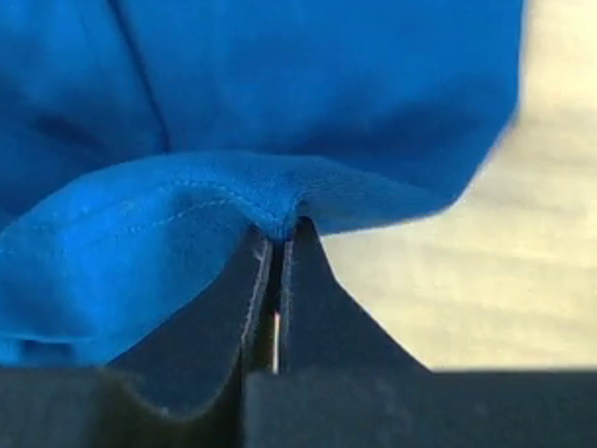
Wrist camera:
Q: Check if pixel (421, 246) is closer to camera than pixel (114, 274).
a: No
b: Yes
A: a
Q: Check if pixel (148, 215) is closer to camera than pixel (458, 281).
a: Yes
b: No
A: a
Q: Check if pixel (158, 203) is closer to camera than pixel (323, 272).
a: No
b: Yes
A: a
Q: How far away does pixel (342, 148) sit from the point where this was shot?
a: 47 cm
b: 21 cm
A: b
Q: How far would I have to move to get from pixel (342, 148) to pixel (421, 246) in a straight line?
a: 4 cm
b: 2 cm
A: a
